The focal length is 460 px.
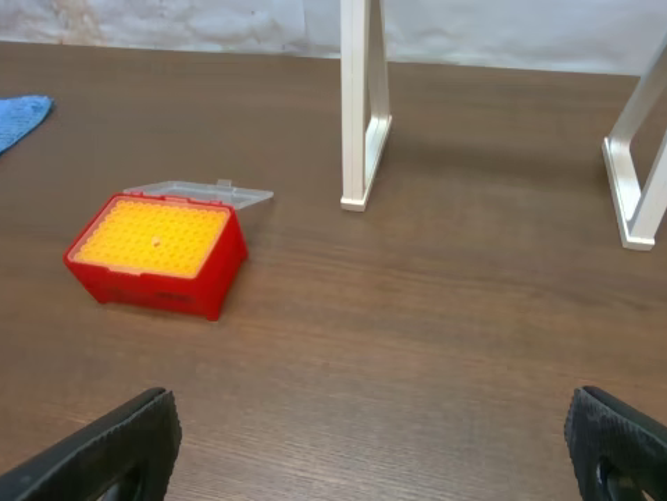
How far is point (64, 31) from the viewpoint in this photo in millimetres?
804

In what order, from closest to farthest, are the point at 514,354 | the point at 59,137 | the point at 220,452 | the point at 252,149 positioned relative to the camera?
the point at 220,452 < the point at 514,354 < the point at 252,149 < the point at 59,137

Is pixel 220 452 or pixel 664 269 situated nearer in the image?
pixel 220 452

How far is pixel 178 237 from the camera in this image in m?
0.40

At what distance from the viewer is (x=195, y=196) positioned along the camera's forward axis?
51.2 cm

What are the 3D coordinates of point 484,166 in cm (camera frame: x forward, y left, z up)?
(51.5, -17.6, 9.8)

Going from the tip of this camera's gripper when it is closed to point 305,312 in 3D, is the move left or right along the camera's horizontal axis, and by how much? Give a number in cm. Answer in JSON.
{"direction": "left", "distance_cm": 3.3}

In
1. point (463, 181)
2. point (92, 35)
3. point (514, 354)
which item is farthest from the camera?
point (92, 35)

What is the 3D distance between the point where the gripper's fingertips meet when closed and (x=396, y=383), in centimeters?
26.8

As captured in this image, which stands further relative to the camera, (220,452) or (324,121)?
(324,121)

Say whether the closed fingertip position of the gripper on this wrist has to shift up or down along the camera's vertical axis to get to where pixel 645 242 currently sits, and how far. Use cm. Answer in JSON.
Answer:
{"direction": "up", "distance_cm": 3.8}

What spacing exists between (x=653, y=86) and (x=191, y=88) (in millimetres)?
593

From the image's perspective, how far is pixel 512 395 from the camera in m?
0.34

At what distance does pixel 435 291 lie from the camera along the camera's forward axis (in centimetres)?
40.7

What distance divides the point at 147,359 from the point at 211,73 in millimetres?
481

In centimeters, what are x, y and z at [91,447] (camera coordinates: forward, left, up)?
(7.4, 3.8, -3.1)

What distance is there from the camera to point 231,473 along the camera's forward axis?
32.3 centimetres

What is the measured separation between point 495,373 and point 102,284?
337 mm

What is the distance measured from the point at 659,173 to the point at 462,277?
0.20 metres

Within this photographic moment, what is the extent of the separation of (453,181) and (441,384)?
0.24 meters

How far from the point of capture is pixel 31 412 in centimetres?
36.9

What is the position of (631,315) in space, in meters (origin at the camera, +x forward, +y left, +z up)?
(0.371, -0.258, -0.056)

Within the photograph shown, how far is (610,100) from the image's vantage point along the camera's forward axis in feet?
1.90

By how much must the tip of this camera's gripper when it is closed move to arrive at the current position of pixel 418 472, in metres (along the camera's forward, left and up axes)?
(0.210, -0.051, -0.122)

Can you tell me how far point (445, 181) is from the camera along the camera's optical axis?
1.649 feet

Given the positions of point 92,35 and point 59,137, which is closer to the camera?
point 59,137

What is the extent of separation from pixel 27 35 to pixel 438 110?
2.396ft
